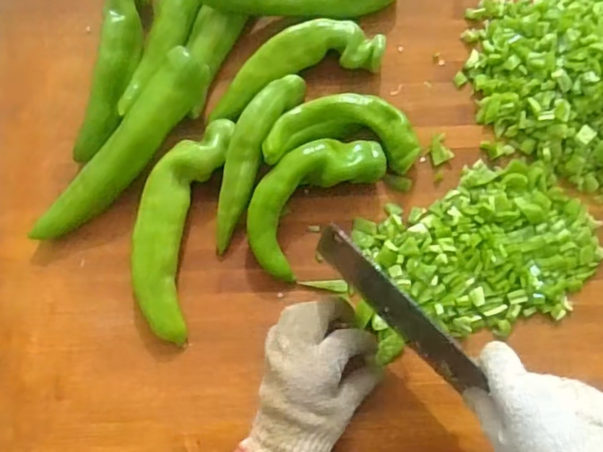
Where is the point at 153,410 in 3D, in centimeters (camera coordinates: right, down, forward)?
(-13.1, 16.4, 48.3)

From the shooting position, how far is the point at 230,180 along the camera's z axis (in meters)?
0.485

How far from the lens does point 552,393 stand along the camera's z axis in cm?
34.7

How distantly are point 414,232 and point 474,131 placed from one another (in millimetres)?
120

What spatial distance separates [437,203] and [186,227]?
0.759ft

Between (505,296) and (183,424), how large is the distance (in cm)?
30.7

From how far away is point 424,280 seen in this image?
48.3cm

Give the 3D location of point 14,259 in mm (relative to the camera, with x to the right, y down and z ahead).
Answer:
(-261, 31, 508)

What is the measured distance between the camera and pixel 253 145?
48.5 cm

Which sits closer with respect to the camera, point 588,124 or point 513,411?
point 513,411

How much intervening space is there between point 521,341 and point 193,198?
1.065 feet

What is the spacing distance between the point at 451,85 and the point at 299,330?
0.925ft

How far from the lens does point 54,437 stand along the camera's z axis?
1.584 ft

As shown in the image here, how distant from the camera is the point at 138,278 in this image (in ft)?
1.548

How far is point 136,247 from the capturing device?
475mm

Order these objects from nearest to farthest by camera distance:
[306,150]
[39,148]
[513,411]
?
[513,411] < [306,150] < [39,148]

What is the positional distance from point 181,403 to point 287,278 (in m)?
0.144

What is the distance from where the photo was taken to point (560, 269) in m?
0.493

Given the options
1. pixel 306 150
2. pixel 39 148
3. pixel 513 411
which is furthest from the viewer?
pixel 39 148

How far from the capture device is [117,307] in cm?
50.4

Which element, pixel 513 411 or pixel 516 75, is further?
pixel 516 75

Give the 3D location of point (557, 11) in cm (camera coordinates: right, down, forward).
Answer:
(23.6, -19.6, 51.8)
